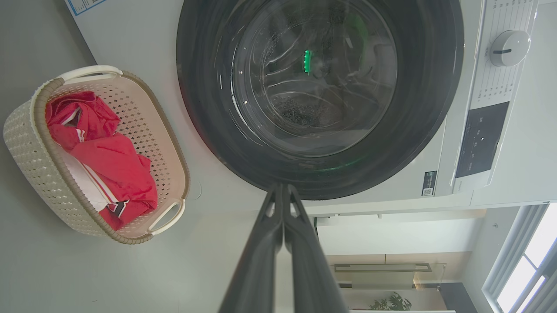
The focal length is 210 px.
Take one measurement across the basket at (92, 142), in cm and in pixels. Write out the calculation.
Real size ~ 27.9 cm
Edges: (55, 78), (149, 239)
Size in the image = sqrt((149 - 55)**2 + (239 - 78)**2) = 186 px
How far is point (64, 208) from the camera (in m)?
0.308
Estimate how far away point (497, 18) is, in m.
0.318
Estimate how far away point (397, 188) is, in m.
0.506
